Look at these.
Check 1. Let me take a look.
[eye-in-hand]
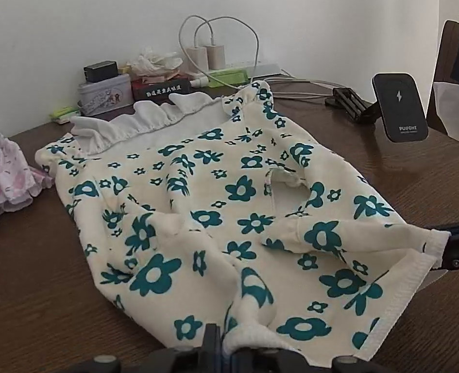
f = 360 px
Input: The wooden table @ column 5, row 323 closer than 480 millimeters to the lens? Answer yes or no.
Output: yes
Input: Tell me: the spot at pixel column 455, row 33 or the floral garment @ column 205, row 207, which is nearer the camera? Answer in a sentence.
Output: Between the spot at pixel column 455, row 33 and the floral garment @ column 205, row 207, the one closer to the camera is the floral garment @ column 205, row 207.
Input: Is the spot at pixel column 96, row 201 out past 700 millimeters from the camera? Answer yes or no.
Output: no
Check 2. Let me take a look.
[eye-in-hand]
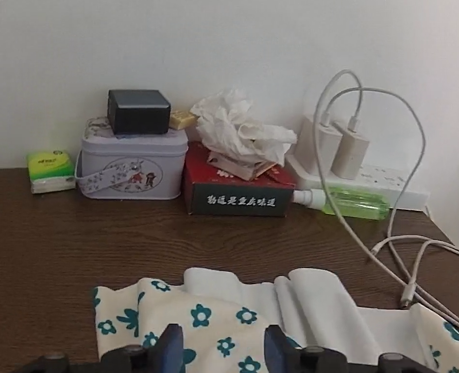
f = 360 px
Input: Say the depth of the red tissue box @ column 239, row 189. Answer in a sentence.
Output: The red tissue box @ column 239, row 189 is at a depth of 348 millimeters.
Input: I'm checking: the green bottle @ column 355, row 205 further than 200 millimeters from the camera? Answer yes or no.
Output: yes
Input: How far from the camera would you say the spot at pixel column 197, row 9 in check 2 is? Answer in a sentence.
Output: Along the camera's viewing axis, the spot at pixel column 197, row 9 in check 2 is 349 millimeters out.
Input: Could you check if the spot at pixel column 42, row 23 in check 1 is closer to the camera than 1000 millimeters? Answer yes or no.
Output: yes
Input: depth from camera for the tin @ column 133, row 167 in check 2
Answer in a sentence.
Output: As far as I can tell, the tin @ column 133, row 167 in check 2 is 339 millimeters from the camera.
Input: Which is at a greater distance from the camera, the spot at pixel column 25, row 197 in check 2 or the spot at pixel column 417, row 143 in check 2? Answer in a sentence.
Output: Measured from the camera, the farther of the spot at pixel column 25, row 197 in check 2 and the spot at pixel column 417, row 143 in check 2 is the spot at pixel column 417, row 143 in check 2.
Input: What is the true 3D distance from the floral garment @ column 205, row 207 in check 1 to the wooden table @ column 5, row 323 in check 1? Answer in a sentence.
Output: The distance of the floral garment @ column 205, row 207 in check 1 from the wooden table @ column 5, row 323 in check 1 is about 196 millimeters.
